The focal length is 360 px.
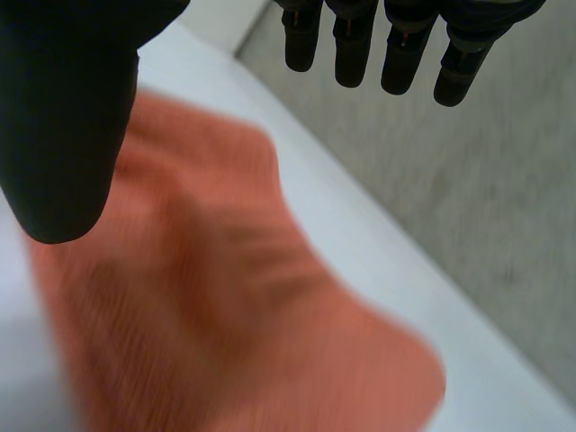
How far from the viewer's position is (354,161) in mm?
719

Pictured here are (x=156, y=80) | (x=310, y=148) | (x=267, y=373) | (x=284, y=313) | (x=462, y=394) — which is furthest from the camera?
(x=310, y=148)

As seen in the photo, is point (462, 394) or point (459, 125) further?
point (459, 125)

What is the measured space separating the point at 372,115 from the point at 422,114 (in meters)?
0.097

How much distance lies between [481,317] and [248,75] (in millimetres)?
698

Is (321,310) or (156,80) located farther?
(156,80)

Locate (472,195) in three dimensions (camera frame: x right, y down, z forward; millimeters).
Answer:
(315, -29, 592)

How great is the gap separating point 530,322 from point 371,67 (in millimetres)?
526

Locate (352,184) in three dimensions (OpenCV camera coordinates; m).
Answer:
(0.128, -0.055, 0.675)

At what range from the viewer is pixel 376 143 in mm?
692

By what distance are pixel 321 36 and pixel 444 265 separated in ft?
1.762

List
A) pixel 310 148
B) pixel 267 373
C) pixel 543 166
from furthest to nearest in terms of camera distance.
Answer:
pixel 310 148, pixel 543 166, pixel 267 373

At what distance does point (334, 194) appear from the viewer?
0.532 m

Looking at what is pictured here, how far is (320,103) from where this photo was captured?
0.767 m

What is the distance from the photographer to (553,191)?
0.529 meters

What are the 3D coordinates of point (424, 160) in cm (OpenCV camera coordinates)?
(25.2, -9.5, 63.9)

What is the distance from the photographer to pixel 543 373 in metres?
0.531

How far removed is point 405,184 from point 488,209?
0.471ft

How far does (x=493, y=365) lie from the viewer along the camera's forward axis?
1.420 feet

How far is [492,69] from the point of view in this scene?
0.579 m

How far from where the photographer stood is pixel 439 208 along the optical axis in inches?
24.51

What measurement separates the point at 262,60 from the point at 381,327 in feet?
2.452

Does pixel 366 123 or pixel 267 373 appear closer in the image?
pixel 267 373
